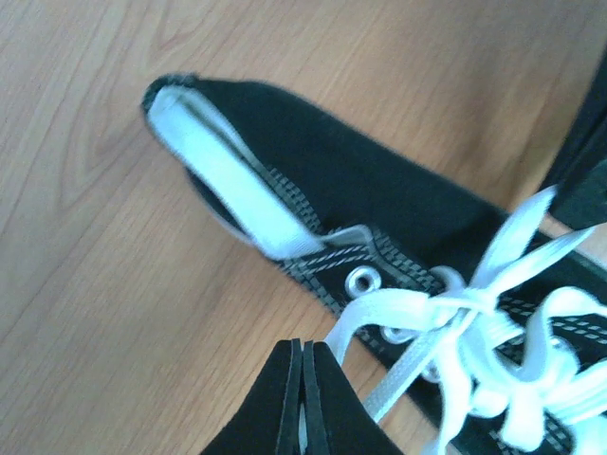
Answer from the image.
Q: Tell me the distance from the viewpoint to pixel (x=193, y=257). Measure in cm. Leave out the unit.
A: 17.9
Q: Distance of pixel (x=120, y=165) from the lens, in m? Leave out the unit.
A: 0.191
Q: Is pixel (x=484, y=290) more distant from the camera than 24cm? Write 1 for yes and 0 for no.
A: 0
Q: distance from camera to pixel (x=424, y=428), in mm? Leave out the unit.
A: 156
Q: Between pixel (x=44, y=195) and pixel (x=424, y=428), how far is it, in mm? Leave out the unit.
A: 218
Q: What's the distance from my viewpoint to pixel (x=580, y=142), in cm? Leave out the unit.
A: 11.8
